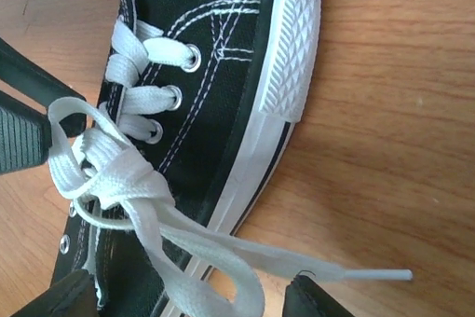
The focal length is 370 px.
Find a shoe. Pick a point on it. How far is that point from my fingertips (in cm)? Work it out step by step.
Where the fingertips would meet: at (193, 293), depth ≈ 9.5 cm
Shoe: at (212, 57), depth ≈ 12.2 cm
Ahead = object depth − fingertip depth = 12.2 − 9.5 = 2.7 cm
Right of the fingertips ≈ 0.7 cm
Down from the fingertips ≈ -7.0 cm
Total distance = √(ahead² + right² + down²) = √(2.7² + 0.7² + (-7.0)²) = 7.5 cm
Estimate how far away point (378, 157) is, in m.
0.113
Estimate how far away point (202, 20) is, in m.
0.122
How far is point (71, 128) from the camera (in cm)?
13.5
